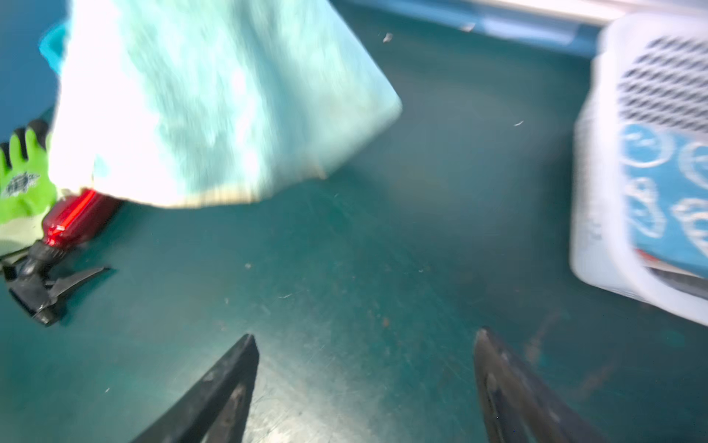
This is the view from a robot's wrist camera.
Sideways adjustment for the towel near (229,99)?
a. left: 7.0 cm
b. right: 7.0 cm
a
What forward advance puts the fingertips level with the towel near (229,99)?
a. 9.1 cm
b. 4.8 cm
a
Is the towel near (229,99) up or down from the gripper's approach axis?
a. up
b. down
a
